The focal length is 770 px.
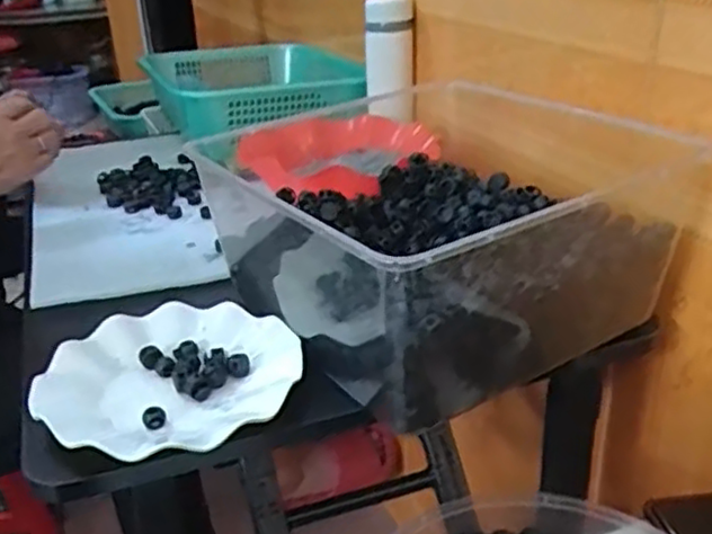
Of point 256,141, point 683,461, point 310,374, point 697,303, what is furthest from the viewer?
point 256,141

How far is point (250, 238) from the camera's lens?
688 millimetres

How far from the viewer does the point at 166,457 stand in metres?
0.480

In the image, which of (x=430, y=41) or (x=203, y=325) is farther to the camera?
(x=430, y=41)

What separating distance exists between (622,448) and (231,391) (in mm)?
461

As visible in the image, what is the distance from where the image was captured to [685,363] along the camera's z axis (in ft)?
2.140

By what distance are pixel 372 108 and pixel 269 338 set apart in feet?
1.470

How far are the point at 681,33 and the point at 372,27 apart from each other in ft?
1.411

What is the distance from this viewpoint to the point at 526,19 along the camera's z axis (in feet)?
2.597

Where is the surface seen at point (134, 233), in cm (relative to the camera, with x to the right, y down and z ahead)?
(-23.8, -3.6, 81.1)

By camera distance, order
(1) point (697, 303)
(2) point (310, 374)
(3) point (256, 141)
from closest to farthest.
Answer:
(2) point (310, 374), (1) point (697, 303), (3) point (256, 141)

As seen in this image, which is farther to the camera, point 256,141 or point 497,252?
point 256,141

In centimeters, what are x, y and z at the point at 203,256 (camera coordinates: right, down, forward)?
(-15.0, -1.1, 74.8)

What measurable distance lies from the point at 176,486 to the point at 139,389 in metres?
0.591

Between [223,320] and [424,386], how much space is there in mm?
201

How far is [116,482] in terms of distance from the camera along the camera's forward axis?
19.37 inches

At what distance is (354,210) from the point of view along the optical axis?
0.708 m

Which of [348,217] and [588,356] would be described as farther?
[348,217]

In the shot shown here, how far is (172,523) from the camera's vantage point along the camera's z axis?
44.45 inches

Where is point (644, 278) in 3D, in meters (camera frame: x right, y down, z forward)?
(0.218, 0.009, 0.592)

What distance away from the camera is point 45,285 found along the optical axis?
700mm

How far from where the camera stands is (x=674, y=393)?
680 millimetres

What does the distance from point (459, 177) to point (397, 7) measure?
1.021 ft
